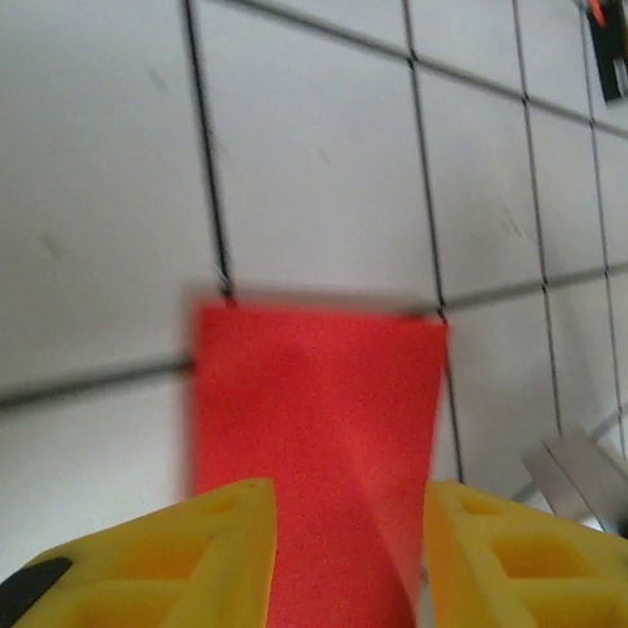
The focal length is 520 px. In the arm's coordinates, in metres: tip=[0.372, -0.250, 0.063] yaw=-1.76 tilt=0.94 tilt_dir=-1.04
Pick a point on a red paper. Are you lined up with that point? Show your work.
Red paper: pixel (318, 402)
Going straight down, the gripper lands at: (192, 465)
Offset right in the image ≈ 0.041 m
Offset up in the image ≈ 0.015 m
Image right, in the arm's axes = (cos(yaw), sin(yaw)) = (cos(-1.76), sin(-1.76)) = (-0.188, -0.982)
Image up, in the arm's axes = (-sin(yaw), cos(yaw)) = (0.982, -0.188)
Move = offset right · image right + offset up · image up = 0.041 · (-0.188, -0.982) + 0.015 · (0.982, -0.188) = (0.007, -0.043) m
Target = tip + move = (0.372, -0.250) + (0.007, -0.043) = (0.379, -0.293) m
Distance to move = √(0.007² + (-0.043)²) = 0.044 m
Lined up (within 0.02 m)? 0.044 ≥ 0.02, so no
